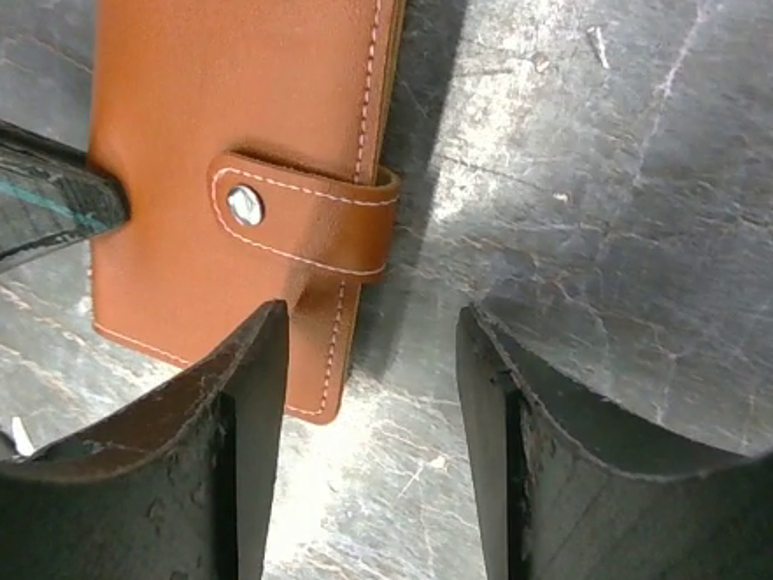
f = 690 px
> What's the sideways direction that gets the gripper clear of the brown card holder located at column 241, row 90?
right
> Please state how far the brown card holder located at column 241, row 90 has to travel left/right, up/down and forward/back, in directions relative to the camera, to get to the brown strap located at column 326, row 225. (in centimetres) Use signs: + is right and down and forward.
(+1.8, +2.8, -0.2)
